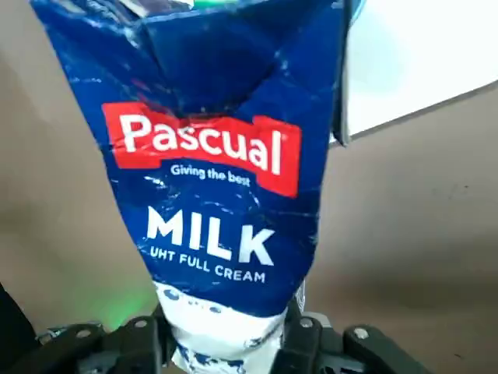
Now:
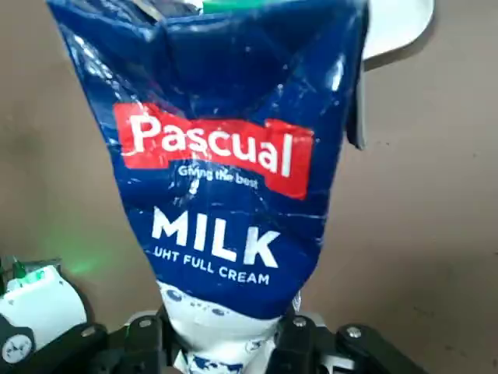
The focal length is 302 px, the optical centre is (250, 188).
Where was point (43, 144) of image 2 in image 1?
[45, 215]
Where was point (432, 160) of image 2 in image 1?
out of view
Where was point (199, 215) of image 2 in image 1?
moved
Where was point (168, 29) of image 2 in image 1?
moved
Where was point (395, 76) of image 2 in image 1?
[474, 114]
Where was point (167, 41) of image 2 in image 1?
moved
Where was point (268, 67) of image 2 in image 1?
moved
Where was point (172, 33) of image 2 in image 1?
moved
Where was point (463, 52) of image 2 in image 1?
out of view
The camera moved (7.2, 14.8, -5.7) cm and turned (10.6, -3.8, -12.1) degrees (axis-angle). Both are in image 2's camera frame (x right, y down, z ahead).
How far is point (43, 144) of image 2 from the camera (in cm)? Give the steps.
Match in image 1: (45, 215)
Lens distortion: small
With the camera's turn undone = (45, 215) rotated by (-10.6, 3.8, 12.1) degrees = (62, 229)
Disparity in y = 229 - 144 = 85 px
Pixels from centre = 229 - 188 = 41 px
Depth = (focal length × move down - pixels from centre × move ahead) / disparity = (302 × 14.8 - 41 × (-5.7)) / 85 = (4469.6 - (-233.7)) / 85 = 4703.3 / 85 = 55.3 cm
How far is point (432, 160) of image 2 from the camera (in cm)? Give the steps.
Match in image 1: out of view, so can't triangulate
Estimated depth ≈ 31.8 cm
